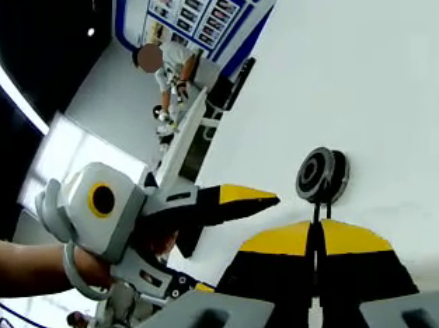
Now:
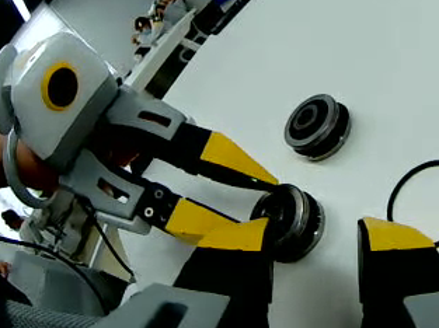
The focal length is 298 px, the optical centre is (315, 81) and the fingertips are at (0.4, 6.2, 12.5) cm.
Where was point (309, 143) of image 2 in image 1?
[316, 192]
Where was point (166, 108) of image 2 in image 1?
[187, 186]
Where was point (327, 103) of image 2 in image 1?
[323, 154]
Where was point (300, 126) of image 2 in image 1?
[307, 180]
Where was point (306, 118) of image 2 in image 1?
[309, 172]
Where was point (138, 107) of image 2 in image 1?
[164, 197]
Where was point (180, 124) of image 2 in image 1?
[197, 191]
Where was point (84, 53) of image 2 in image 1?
[113, 174]
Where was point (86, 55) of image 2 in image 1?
[115, 174]
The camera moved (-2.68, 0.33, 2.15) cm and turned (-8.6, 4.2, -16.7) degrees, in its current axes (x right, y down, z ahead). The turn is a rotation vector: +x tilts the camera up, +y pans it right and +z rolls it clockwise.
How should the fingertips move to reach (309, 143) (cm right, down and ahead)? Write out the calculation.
Match in image 1: (316, 192)
Lens distortion: small
With the camera's turn undone = (316, 192) rotated by (8.6, -4.2, 16.7) degrees = (270, 137)
Disparity in x = 270 - 309 = -39 px
Pixels from centre = 270 - 315 = -45 px
Depth = (focal length · move right - pixels from centre · move ahead) / disparity = (298 · (-2.68) - (-45) · 2.15) / (-39) = (-798.64 - (-96.75)) / (-39) = -701.89 / (-39) = 18.0 cm
Right of the camera ≈ -0.4 cm
Down from the camera ≈ 3.9 cm
Offset = (right, down, depth) - fingertips = (-0.4, 3.9, 18.0) - (0.4, 6.2, 12.5) = (-0.8, -2.3, 5.5) cm
If I closed now, would that point be between the fingertips? no
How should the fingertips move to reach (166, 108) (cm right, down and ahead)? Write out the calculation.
Match in image 1: (187, 186)
Lens distortion: too large to triangulate
Estimated depth ≈ 17.3 cm
Right of the camera ≈ -9.6 cm
Down from the camera ≈ 1.8 cm
Offset = (right, down, depth) - fingertips = (-9.6, 1.8, 17.3) - (0.4, 6.2, 12.5) = (-10.0, -4.4, 4.8) cm
If I closed now, would that point be between the fingertips? no
